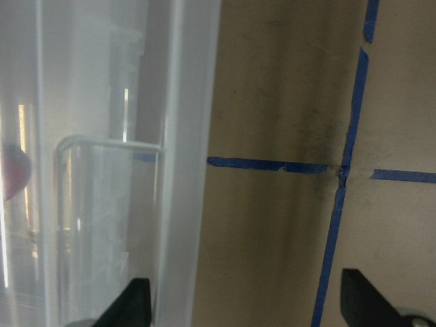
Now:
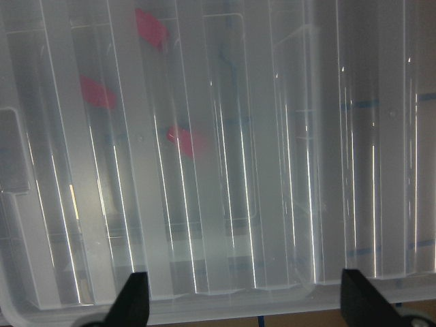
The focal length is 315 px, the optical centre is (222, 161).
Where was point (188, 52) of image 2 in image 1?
out of view
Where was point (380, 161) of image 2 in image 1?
out of view
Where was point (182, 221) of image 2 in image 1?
out of view
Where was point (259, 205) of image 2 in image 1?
out of view
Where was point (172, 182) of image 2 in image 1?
out of view
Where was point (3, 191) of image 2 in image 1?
out of view
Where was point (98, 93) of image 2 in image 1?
out of view
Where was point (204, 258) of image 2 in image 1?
out of view
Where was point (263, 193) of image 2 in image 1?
out of view
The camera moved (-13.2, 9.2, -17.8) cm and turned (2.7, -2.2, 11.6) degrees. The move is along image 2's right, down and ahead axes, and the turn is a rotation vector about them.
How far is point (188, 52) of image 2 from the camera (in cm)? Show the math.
Match in image 1: out of view, so can't triangulate
Estimated depth ≈ 29.6 cm
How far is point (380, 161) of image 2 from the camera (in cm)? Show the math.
Match in image 1: out of view, so can't triangulate
Estimated depth ≈ 31.1 cm
